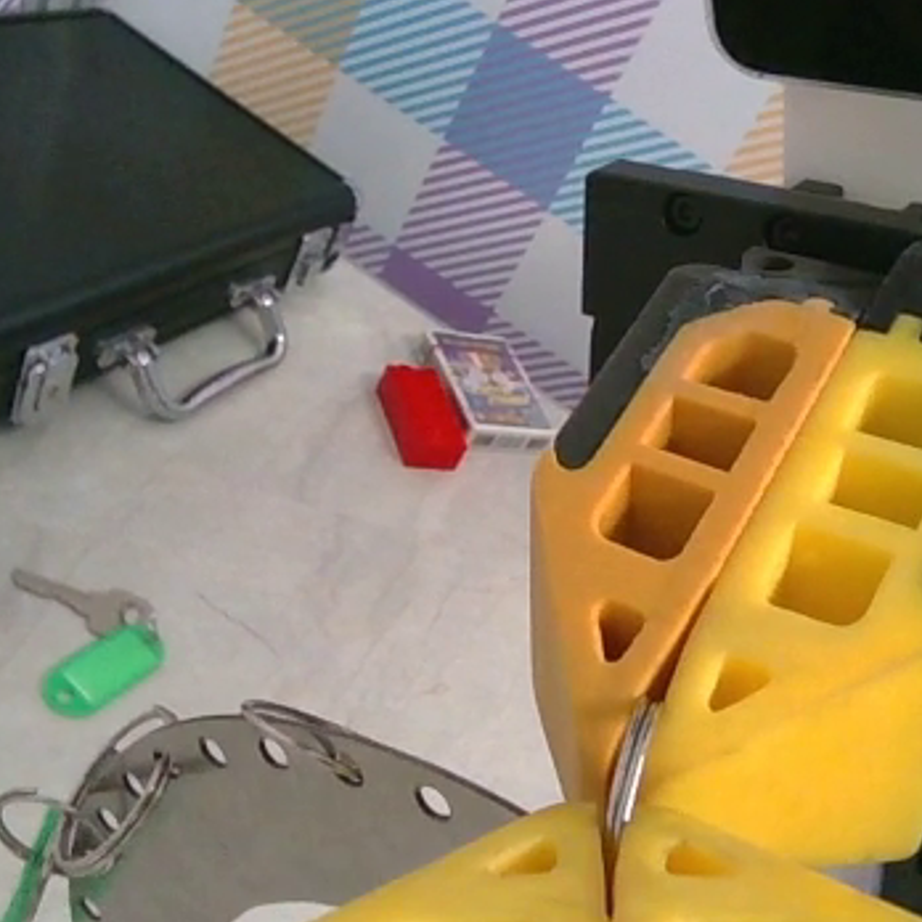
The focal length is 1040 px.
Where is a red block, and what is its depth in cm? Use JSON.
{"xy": [430, 433], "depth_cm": 56.8}
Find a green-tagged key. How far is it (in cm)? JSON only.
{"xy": [128, 655], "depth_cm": 39.6}
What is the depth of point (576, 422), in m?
0.120
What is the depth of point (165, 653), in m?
0.410
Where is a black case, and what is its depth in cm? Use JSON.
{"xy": [17, 200], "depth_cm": 45.9}
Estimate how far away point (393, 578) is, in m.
0.500
